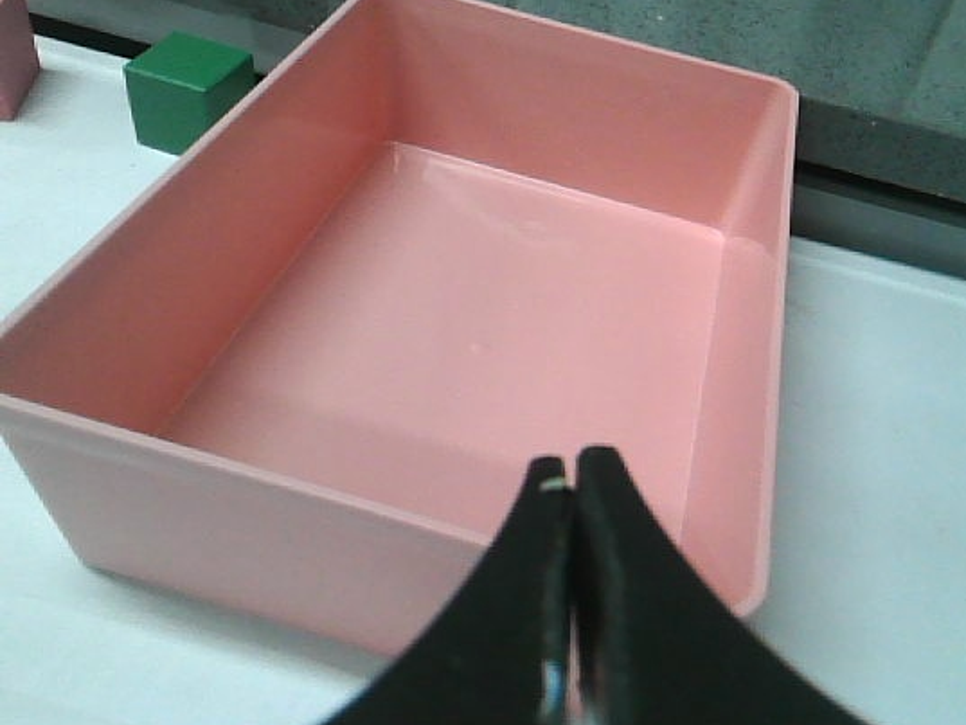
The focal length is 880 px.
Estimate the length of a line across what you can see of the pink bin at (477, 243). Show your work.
True span ~ 25.4 cm
Opposite edges: (39, 294), (778, 342)
Apparent span = sqrt((778 - 39)**2 + (342 - 294)**2) = 741 px
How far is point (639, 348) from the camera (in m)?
0.451
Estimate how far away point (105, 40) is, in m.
0.576
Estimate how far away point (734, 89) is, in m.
0.484
